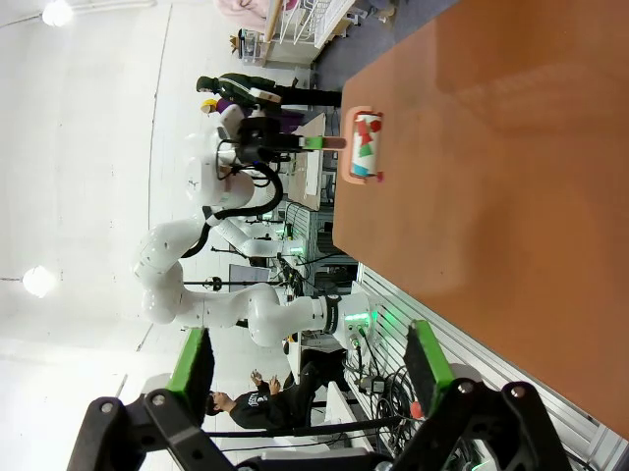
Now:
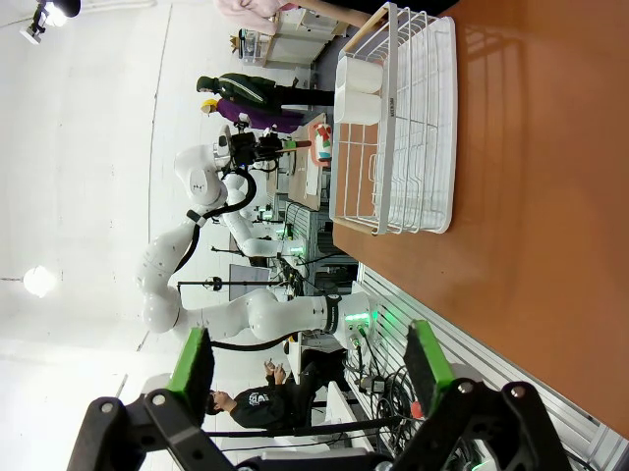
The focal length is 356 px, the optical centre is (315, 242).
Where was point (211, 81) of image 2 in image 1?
[211, 81]
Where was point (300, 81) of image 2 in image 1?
[300, 82]
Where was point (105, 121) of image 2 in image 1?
[105, 121]
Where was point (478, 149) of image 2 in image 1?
[477, 149]
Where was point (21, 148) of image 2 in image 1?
[20, 148]
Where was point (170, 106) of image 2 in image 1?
[170, 106]
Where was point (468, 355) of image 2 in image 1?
[468, 355]
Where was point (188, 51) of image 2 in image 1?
[187, 51]
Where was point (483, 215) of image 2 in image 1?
[482, 215]
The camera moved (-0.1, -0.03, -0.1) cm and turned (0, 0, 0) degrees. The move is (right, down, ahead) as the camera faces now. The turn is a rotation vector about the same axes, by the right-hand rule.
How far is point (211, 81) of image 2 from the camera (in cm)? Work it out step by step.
Same point in image 1: (211, 81)
Lens distortion: too large to triangulate
Estimated depth ~ 274.1 cm
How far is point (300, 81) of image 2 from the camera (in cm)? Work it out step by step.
Same point in image 1: (300, 82)
Lens distortion: too large to triangulate
Estimated depth ~ 391.1 cm
